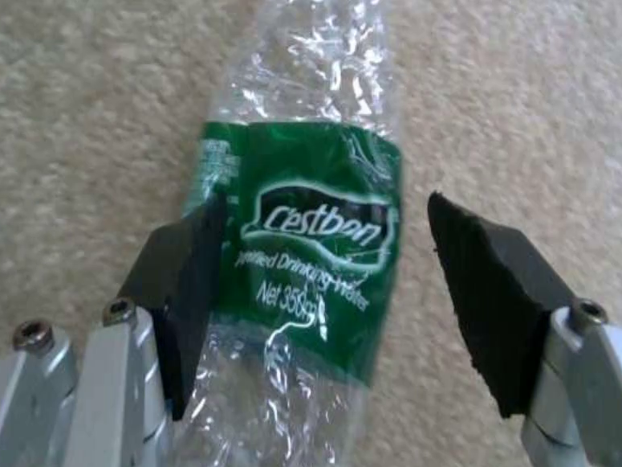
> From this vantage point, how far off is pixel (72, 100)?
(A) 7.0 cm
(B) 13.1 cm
B
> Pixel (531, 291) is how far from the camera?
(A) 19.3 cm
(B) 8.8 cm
B
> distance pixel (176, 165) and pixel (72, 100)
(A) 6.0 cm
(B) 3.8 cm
B
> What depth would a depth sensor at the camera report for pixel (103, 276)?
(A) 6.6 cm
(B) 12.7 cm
B
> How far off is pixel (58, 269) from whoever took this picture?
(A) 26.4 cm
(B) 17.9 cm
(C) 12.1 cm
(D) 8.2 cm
C
